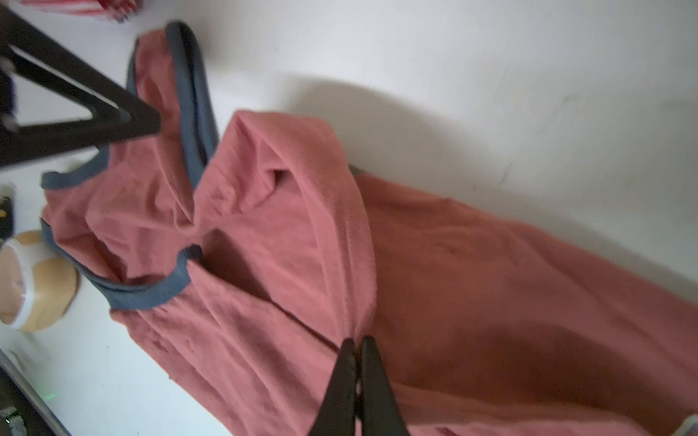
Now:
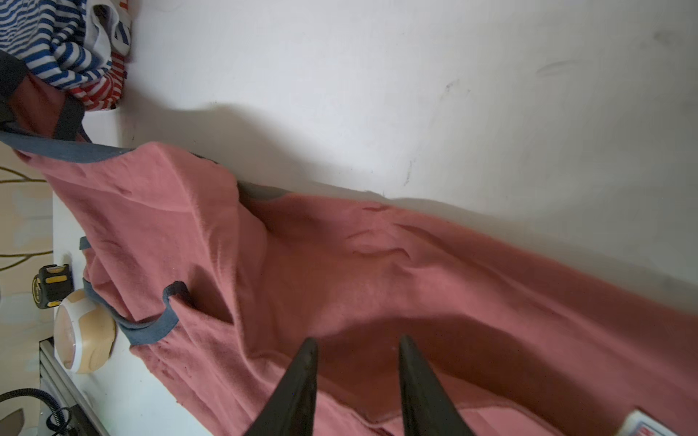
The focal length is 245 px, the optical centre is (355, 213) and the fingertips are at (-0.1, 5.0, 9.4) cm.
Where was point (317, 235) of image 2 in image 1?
[396, 223]
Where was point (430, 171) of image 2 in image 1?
[529, 175]
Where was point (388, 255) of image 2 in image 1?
[479, 256]
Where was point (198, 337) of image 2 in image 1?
[219, 309]
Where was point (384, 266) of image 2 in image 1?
[474, 267]
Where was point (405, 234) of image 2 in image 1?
[499, 236]
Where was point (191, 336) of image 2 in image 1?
[210, 307]
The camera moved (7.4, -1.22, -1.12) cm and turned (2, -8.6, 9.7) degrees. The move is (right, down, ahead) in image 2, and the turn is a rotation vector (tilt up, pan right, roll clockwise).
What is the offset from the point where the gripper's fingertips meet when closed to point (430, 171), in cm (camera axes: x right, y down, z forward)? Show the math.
In image 1: (529, 175)
Lens distortion: small
With the camera's turn undone = (529, 175) rotated by (-2, 8.6, -9.7) degrees = (580, 144)
Disparity in x = 580 - 430 = 150 px
Pixels from centre = 580 - 355 = 225 px
Depth = (focal length * move right - pixels from centre * move ahead) / disparity = (245 * 7.4 - 225 * (-1.12)) / 150 = (1813 - (-252)) / 150 = 2065 / 150 = 13.8 cm
Right of the camera = (x - centre x) * depth / focal length = (430 - 355) * 13.8 / 245 = 4.2 cm
Down from the camera = (y - centre y) * depth / focal length = (171 - 213) * 13.8 / 245 = -2.4 cm
Offset = (right, down, depth) - fingertips = (4.2, -2.4, 13.8) - (-0.1, 5.0, 9.4) = (4.3, -7.4, 4.4) cm
Between the fingers? no
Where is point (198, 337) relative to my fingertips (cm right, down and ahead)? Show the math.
In image 1: (219, 309)
Lens distortion: small
With the camera's turn undone = (219, 309) rotated by (-2, 8.6, -9.7) degrees = (279, 330)
Disparity in x = 279 - 198 = 81 px
Pixels from centre = 279 - 355 = -76 px
Depth = (focal length * move right - pixels from centre * move ahead) / disparity = (245 * 7.4 - (-76) * (-1.12)) / 81 = (1813 - 85.12) / 81 = 1727.88 / 81 = 21.3 cm
Right of the camera ~ -13.8 cm
Down from the camera ~ 10.1 cm
Offset = (right, down, depth) - fingertips = (-13.8, 10.1, 21.3) - (-0.1, 5.0, 9.4) = (-13.7, 5.1, 11.9) cm
Between the fingers? no
